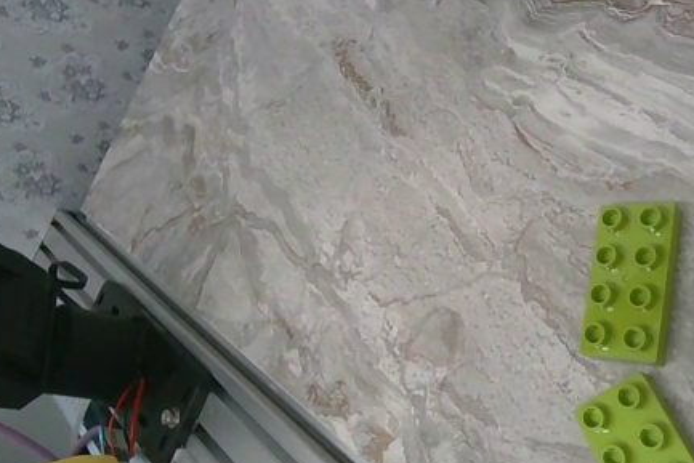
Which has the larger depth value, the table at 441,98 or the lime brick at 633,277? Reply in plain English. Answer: Between the table at 441,98 and the lime brick at 633,277, the greater distance from the camera belongs to the table.
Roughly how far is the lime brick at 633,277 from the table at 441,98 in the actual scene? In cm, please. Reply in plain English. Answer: The distance of the lime brick at 633,277 from the table at 441,98 is about 16.6 centimeters.
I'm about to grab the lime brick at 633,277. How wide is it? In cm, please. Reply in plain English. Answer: In reality, the lime brick at 633,277 is 3.2 centimeters wide.
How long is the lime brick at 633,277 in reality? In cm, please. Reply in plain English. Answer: The actual length of the lime brick at 633,277 is close to 6.3 centimeters.
